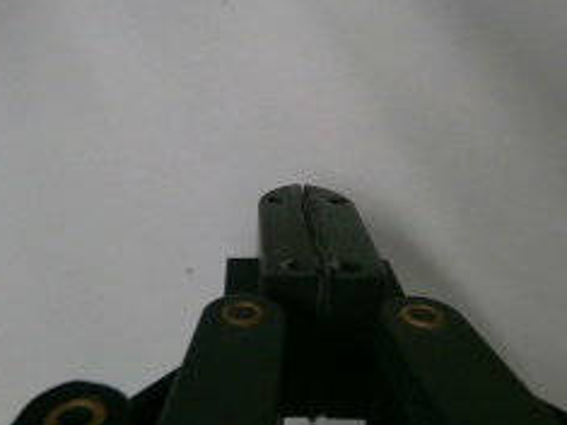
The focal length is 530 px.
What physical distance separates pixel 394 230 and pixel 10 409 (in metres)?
0.096

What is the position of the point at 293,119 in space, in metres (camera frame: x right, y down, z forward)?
(0.002, -0.023, 0.128)

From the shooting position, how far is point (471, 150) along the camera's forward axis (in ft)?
0.385

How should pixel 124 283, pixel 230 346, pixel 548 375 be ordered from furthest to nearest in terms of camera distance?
pixel 124 283
pixel 548 375
pixel 230 346

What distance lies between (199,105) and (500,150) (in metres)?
0.073

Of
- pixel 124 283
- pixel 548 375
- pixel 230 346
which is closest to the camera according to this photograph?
pixel 230 346

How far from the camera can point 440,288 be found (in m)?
0.110

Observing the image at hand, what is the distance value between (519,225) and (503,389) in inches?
2.46

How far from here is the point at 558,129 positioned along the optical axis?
0.378ft

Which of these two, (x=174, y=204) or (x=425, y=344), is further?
(x=174, y=204)

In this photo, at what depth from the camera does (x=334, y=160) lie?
0.403 feet

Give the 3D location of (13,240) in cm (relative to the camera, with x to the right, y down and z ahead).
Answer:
(-7.1, 0.7, 13.3)

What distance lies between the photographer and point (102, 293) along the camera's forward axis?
0.124m

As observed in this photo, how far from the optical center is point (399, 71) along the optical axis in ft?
0.415

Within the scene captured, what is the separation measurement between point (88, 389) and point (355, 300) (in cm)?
3.6

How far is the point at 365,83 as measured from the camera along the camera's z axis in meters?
0.127

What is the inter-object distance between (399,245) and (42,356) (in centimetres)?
8.6

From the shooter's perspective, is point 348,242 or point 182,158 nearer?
point 348,242

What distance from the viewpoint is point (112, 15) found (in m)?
0.150

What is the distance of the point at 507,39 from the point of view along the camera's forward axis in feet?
0.406

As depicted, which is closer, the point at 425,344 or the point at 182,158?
the point at 425,344

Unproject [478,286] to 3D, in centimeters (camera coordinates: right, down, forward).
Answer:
(3.9, 1.5, 10.9)

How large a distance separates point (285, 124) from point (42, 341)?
0.257ft
